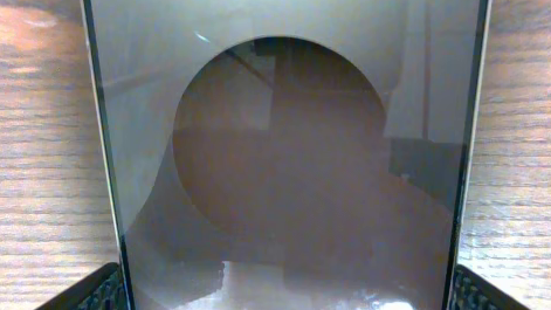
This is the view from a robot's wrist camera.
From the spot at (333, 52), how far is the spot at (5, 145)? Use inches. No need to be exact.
3 in
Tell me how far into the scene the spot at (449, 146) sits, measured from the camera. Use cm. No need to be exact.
9 cm
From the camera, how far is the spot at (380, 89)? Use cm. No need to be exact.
9 cm
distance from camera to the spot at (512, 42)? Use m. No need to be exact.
0.08 m
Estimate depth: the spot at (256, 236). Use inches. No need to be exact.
4 in
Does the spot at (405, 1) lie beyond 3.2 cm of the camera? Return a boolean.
True
